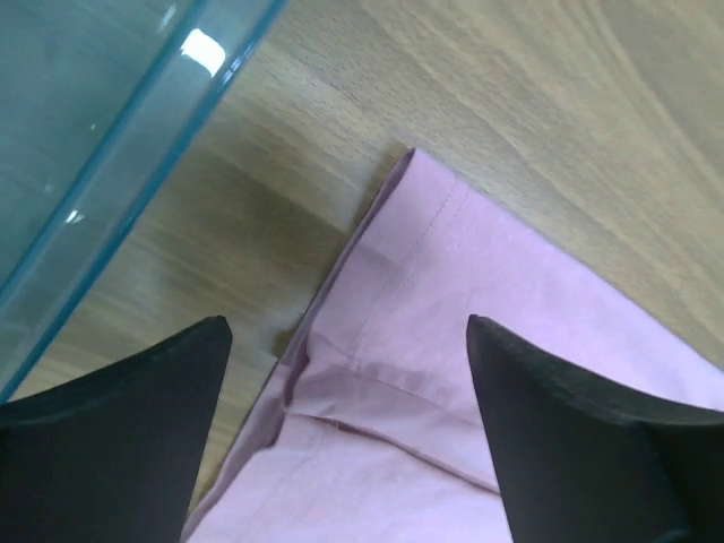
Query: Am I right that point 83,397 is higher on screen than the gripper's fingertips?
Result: no
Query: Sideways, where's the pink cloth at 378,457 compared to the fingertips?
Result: 1.2 cm right
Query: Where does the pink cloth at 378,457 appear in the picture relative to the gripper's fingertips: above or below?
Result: below
